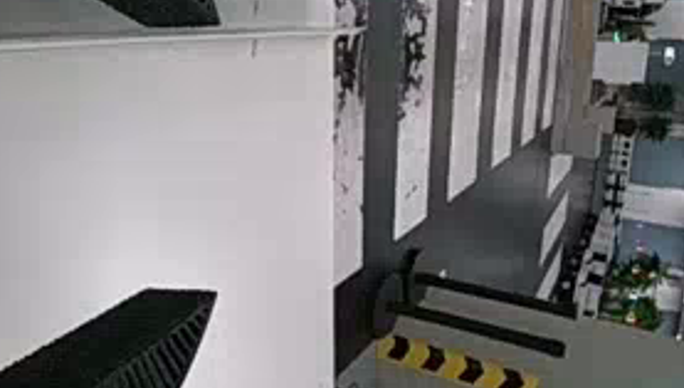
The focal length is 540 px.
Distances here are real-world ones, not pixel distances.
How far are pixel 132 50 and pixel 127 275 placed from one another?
0.175 metres

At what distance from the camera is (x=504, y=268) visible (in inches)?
197.44

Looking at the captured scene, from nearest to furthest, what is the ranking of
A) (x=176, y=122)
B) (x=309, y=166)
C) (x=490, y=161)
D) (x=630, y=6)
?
(x=176, y=122), (x=309, y=166), (x=490, y=161), (x=630, y=6)

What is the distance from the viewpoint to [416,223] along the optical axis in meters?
2.926

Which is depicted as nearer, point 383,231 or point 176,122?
point 176,122

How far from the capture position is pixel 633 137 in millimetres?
12983

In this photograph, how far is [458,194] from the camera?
346.0 centimetres

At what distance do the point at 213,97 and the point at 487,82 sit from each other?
341.2 centimetres

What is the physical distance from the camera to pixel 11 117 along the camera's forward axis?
35.2 cm

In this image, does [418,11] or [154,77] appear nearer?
[154,77]

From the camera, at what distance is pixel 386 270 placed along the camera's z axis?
2.692 m

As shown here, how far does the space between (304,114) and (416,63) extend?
2.096 meters

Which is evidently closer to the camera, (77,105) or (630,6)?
(77,105)

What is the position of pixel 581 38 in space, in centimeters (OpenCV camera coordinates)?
(305.0, -197.9, 639.7)

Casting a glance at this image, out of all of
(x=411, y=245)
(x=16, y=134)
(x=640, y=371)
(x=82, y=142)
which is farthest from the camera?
(x=411, y=245)

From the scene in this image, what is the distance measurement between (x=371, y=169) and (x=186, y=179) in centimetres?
192.8

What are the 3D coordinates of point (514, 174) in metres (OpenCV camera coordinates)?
(1.607, -0.181, 4.820)

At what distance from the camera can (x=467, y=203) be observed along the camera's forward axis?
12.170 feet

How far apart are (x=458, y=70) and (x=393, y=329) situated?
151.9 centimetres

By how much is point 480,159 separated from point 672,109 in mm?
11441

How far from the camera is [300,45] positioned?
1.900 ft

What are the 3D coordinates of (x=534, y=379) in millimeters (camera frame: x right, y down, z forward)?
(869, 835, 2375)

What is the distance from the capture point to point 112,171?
41.8cm
